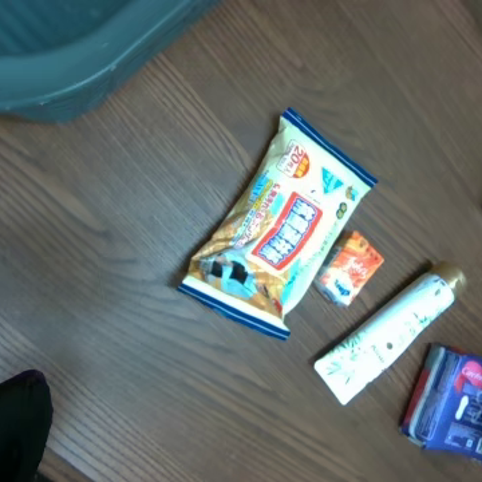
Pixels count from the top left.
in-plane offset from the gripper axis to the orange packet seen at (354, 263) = 9.4 cm right, 16.8 cm down
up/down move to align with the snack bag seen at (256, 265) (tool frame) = 15.4 cm down
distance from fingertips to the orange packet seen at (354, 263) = 41.3 cm
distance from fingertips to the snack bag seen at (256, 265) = 36.8 cm
